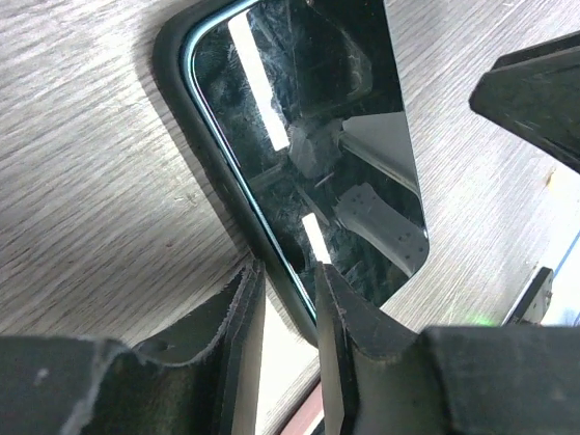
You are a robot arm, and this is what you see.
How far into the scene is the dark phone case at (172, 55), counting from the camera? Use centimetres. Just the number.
10.5
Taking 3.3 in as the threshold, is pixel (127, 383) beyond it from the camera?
No
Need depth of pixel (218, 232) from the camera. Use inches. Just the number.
5.5
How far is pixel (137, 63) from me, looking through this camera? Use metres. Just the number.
0.107
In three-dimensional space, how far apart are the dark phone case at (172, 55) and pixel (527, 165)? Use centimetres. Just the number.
31.6
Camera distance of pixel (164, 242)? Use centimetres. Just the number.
12.6
